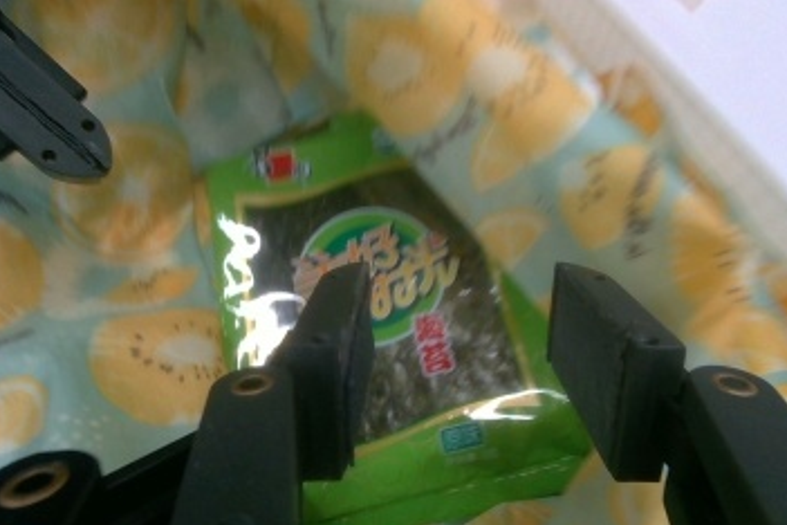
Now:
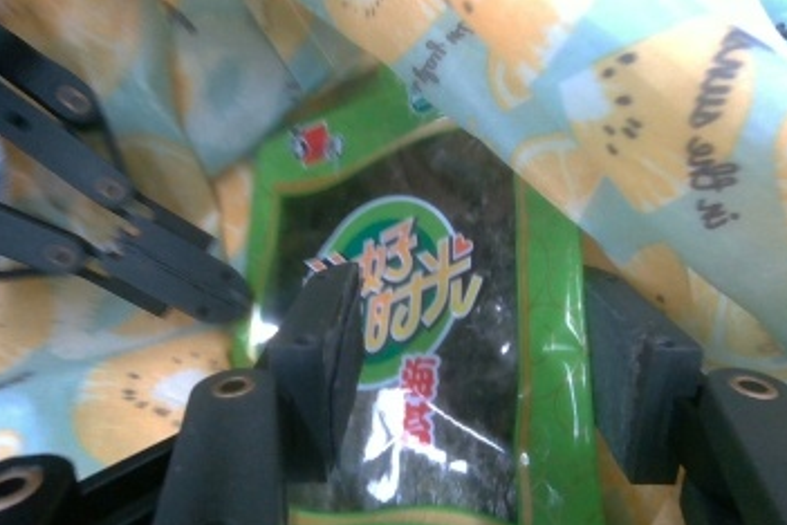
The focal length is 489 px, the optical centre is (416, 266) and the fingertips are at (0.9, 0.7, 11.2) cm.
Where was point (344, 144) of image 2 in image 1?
[311, 169]
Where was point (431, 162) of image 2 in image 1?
[397, 185]
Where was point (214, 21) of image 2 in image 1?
[223, 44]
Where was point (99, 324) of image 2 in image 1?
[90, 292]
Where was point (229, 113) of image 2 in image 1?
[224, 124]
